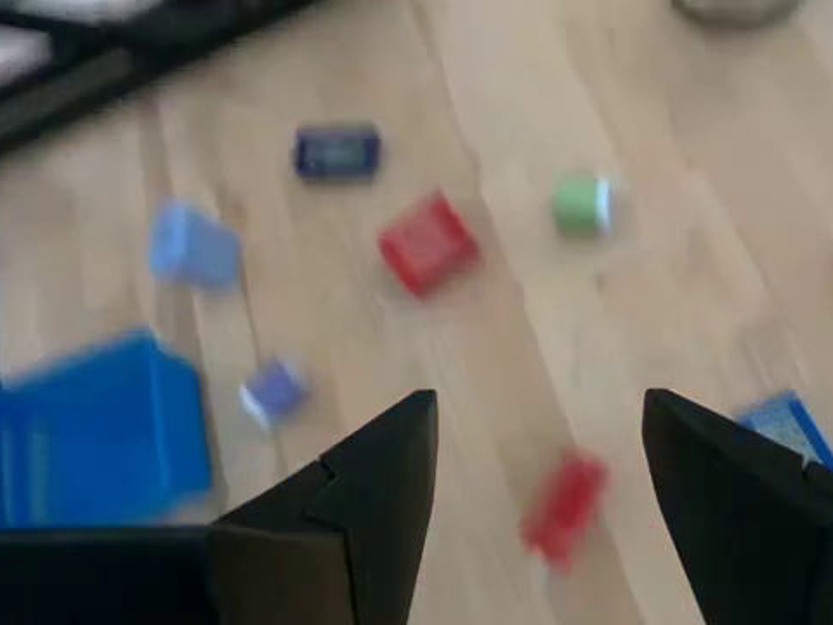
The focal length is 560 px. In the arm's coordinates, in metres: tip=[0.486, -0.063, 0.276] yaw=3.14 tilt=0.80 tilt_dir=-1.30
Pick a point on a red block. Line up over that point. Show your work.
Red block: at (564, 506)
Where the gripper would land: (617, 504)
Error right in the image ≈ -0.025 m
Error up in the image ≈ -0.003 m
Image right, in the arm's axes = (cos(yaw), sin(yaw)) = (cos(3.14), sin(3.14)) = (-1.000, 0.002)
Image up, in the arm's axes = (-sin(yaw), cos(yaw)) = (-0.002, -1.000)
Move = error right × image right + error up × image up = -0.025 × (-1.000, 0.002) + (-0.003) × (-0.002, -1.000) = (0.025, 0.003) m
Goal = tip + move = (0.486, -0.063) + (0.025, 0.003) = (0.511, -0.060) m
Distance to move = √(0.025² + 0.003²) = 0.025 m
Lined up before moving (within 0.02 m)? 0.025 ≥ 0.02, so no
